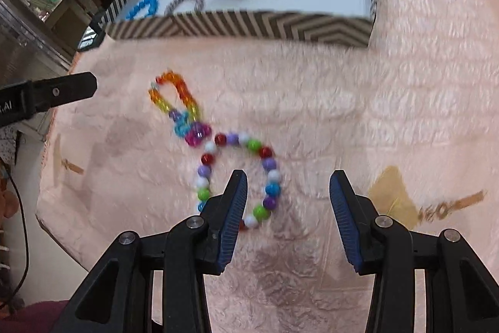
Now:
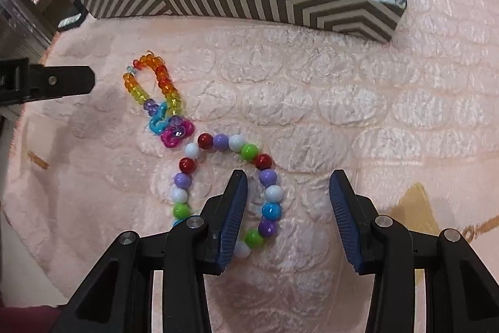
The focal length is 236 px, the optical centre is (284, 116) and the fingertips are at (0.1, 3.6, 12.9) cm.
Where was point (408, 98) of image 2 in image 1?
[384, 94]
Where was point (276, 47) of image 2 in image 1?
[273, 59]
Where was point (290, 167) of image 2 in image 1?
[287, 155]
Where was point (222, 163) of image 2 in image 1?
[234, 156]
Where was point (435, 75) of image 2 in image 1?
[409, 72]
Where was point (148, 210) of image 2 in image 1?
[177, 197]
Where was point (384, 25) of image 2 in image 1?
[360, 34]
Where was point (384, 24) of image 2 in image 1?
[360, 33]
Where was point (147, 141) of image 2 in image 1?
[174, 143]
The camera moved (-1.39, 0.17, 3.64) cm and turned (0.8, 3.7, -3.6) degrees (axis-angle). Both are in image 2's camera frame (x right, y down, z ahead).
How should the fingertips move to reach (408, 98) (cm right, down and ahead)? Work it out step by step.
Match in image 1: (384, 94)
Lens distortion: too large to triangulate
Depth ≈ 13.5 cm
Right of the camera ≈ 7.9 cm
Down from the camera ≈ -1.2 cm
Offset = (right, down, depth) − fingertips = (7.9, -1.2, 13.5) − (0.1, 3.6, 12.9) = (7.8, -4.8, 0.6) cm
Is that point where the fingertips would close? no
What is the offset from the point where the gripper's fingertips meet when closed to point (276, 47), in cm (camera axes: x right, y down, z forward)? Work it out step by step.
Match in image 1: (273, 59)
Lens distortion: small
With the camera's turn undone = (273, 59) rotated by (-0.8, -3.7, 3.6) degrees = (261, 61)
Parallax in x = 261 − 276 = -15 px
Pixels from centre = 261 − 284 = -23 px
Depth = (focal length × move right − pixels from centre × move ahead) ÷ parallax = (236 × (-1.39) − (-23) × 3.64) ÷ (-15) = (-328.04 − (-83.72)) ÷ (-15) = -244.32 ÷ (-15) = 16.3 cm
Right of the camera = (x − centre x) × depth ÷ focal length = (276 − 284) × 16.3 ÷ 236 = -0.6 cm
Down from the camera = (y − centre y) × depth ÷ focal length = (47 − 116) × 16.3 ÷ 236 = -4.8 cm
Offset = (right, down, depth) − fingertips = (-0.6, -4.8, 16.3) − (0.1, 3.6, 12.9) = (-0.7, -8.4, 3.4) cm
Is that point where the fingertips would close? no
